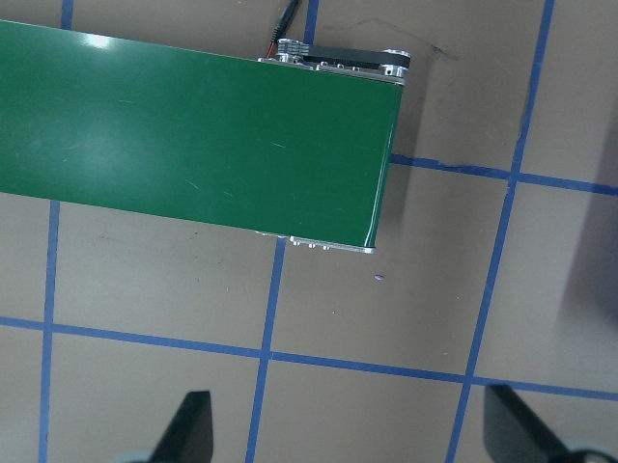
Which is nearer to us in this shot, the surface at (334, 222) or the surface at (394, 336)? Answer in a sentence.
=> The surface at (334, 222) is closest.
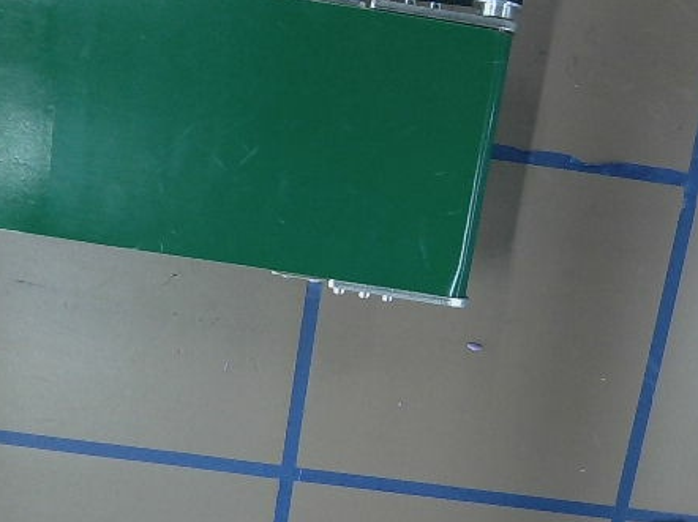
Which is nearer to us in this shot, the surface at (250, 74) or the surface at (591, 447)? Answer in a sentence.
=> The surface at (250, 74) is closest.
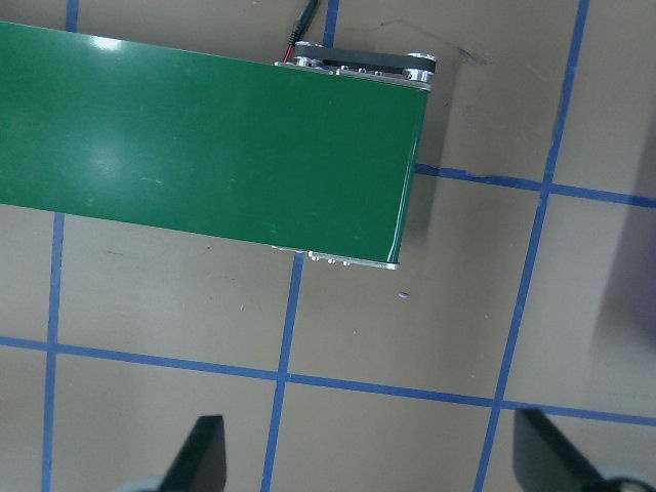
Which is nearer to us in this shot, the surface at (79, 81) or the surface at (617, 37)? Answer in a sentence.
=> The surface at (79, 81) is closest.
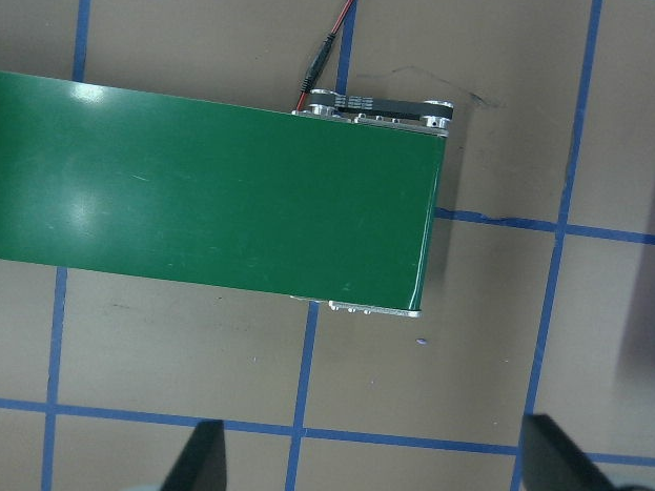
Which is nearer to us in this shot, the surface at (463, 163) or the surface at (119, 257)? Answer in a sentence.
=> The surface at (119, 257) is closest.
